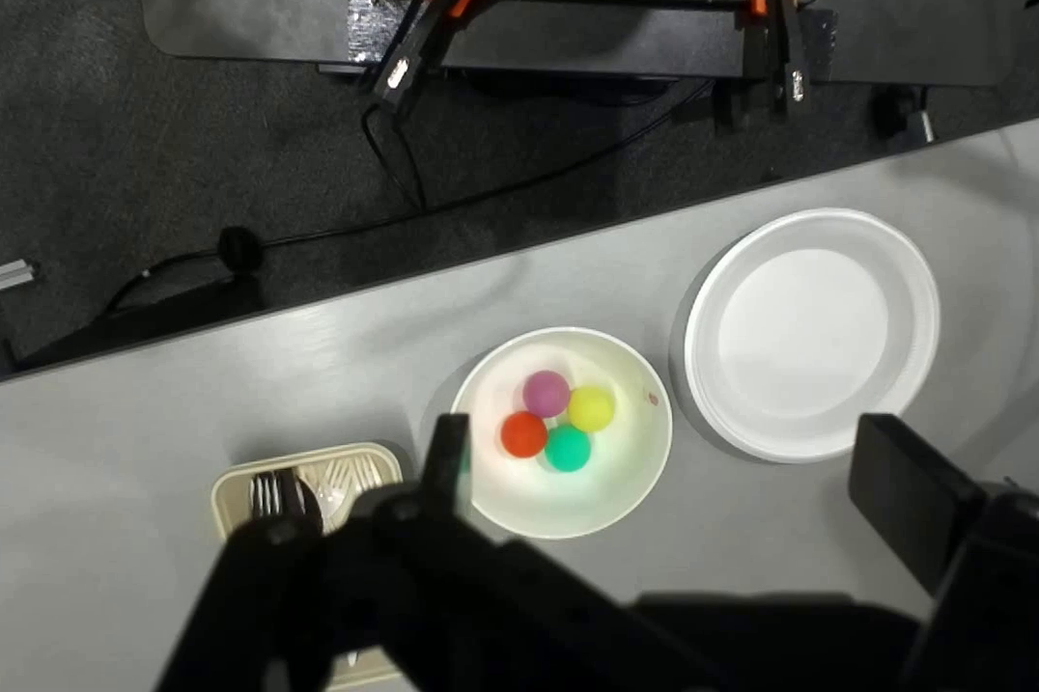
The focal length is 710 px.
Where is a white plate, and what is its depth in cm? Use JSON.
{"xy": [812, 326], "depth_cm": 62.4}
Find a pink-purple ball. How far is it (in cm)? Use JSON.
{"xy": [546, 389], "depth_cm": 58.7}
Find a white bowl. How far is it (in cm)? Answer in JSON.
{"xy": [550, 505], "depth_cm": 61.1}
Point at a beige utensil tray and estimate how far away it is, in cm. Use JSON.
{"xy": [349, 468], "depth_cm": 61.8}
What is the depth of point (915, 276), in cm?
59.5
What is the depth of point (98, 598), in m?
0.644
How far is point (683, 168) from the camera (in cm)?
137.1
